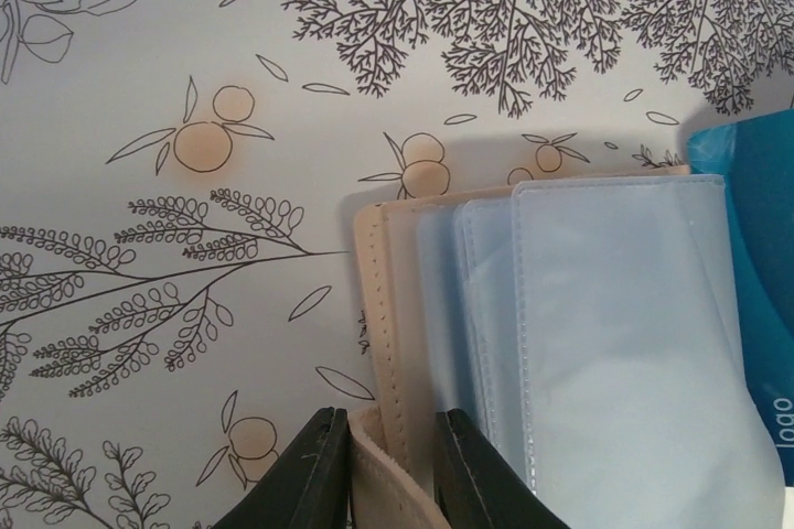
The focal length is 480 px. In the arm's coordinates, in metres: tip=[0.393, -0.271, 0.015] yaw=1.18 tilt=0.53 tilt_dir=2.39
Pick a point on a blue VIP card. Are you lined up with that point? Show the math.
Blue VIP card: at (779, 153)
Spot straight below the gripper: (389, 431)
Offset right in the picture ≈ 0.082 m
Offset up in the picture ≈ 0.056 m
Picture right, in the arm's axes = (cos(yaw), sin(yaw)) = (cos(1.18), sin(1.18)) = (0.381, 0.925)
Picture up, in the arm's axes = (-sin(yaw), cos(yaw)) = (-0.925, 0.381)
Move = offset right × picture right + offset up × picture up = 0.082 × (0.381, 0.925) + 0.056 × (-0.925, 0.381) = (-0.021, 0.097) m
Target = tip + move = (0.393, -0.271) + (-0.021, 0.097) = (0.372, -0.174) m
Distance to move = √((-0.021)² + 0.097²) = 0.099 m
Lined up (within 0.02 m)? 0.099 ≥ 0.02, so no
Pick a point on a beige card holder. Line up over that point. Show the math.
Beige card holder: at (386, 220)
Spot straight below the gripper: (389, 431)
Offset right in the picture ≈ 0.000 m
Offset up in the picture ≈ 0.043 m
Picture right, in the arm's axes = (cos(yaw), sin(yaw)) = (cos(1.18), sin(1.18)) = (0.381, 0.925)
Picture up, in the arm's axes = (-sin(yaw), cos(yaw)) = (-0.925, 0.381)
Move = offset right × picture right + offset up × picture up = 0.000 × (0.381, 0.925) + 0.043 × (-0.925, 0.381) = (-0.040, 0.016) m
Target = tip + move = (0.393, -0.271) + (-0.040, 0.016) = (0.353, -0.255) m
Distance to move = √((-0.040)² + 0.016²) = 0.043 m
Lined up before the move (within 0.02 m)? 0.043 ≥ 0.02, so no
